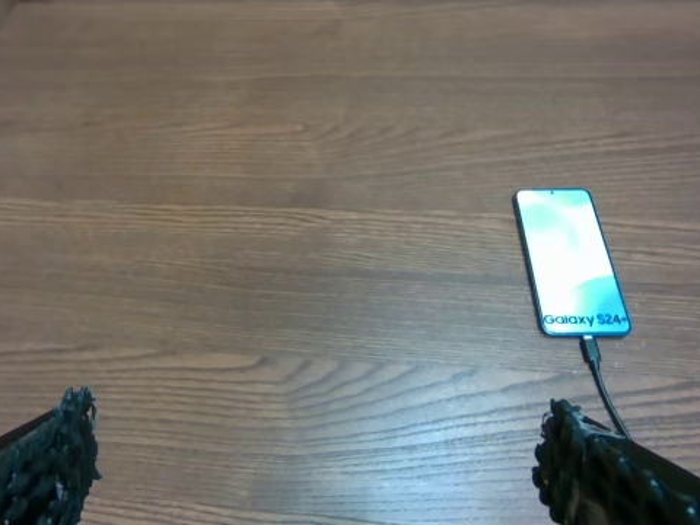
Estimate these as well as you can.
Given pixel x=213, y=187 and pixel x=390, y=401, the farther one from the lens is pixel x=213, y=187.
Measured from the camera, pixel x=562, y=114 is 56.2 cm away.
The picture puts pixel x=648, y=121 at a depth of 55.6 cm.
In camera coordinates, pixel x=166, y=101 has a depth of 57.9 cm.
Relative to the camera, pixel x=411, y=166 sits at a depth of 52.1 cm.
